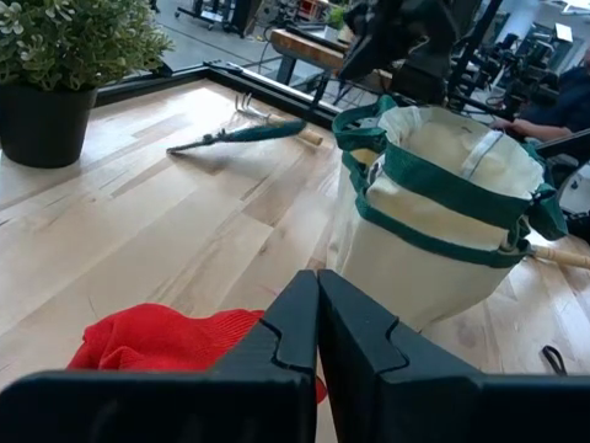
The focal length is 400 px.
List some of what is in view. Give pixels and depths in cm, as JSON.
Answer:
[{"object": "table", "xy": [145, 265], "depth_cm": 30.6}]

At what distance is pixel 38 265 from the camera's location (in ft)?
0.882

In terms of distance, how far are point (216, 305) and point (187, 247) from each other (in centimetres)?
6.8

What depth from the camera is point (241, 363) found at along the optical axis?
0.060m

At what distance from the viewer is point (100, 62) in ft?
0.935

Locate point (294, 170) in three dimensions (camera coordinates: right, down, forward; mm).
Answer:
(-2, -69, 544)

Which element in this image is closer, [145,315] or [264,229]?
[145,315]

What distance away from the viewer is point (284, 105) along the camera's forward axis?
2.546ft

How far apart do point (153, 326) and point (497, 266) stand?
220 millimetres

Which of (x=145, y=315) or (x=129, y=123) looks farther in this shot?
(x=129, y=123)

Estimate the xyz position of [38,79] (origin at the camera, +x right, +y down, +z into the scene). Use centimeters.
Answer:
(-18.8, -10.4, 28.2)

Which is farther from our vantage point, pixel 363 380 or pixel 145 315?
pixel 145 315

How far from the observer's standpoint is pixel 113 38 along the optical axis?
0.281 metres

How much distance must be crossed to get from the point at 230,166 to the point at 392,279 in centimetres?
27.5

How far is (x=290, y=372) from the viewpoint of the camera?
0.057 metres

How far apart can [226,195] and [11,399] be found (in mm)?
405

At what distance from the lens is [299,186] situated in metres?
0.508

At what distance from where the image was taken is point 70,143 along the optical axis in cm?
36.2
